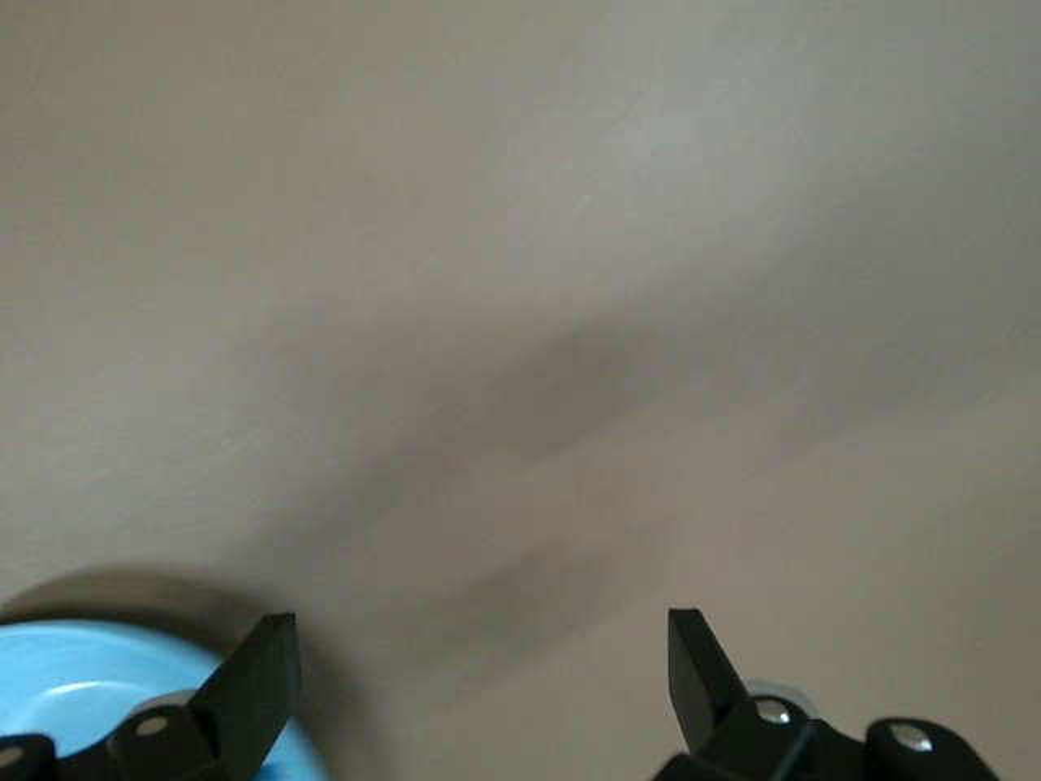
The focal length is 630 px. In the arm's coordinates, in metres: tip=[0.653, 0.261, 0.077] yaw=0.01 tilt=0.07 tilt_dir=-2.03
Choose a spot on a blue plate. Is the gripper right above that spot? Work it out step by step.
Blue plate: pixel (74, 676)
Going straight down, the gripper lands at: (500, 512)
Error right in the image ≈ -0.172 m
Error up in the image ≈ -0.065 m
Image right, in the arm's axes = (cos(yaw), sin(yaw)) = (cos(0.01), sin(0.01)) = (1.000, 0.010)
Image up, in the arm's axes = (-sin(yaw), cos(yaw)) = (-0.010, 1.000)
Move = error right * image right + error up * image up = -0.172 * (1.000, 0.010) + (-0.065) * (-0.010, 1.000) = (-0.171, -0.067) m
Goal = tip + move = (0.653, 0.261) + (-0.171, -0.067) = (0.482, 0.194) m
Distance to move = sqrt((-0.171)^2 + (-0.067)^2) = 0.184 m
Lined up (within 0.02 m)? 0.184 >= 0.02, so no
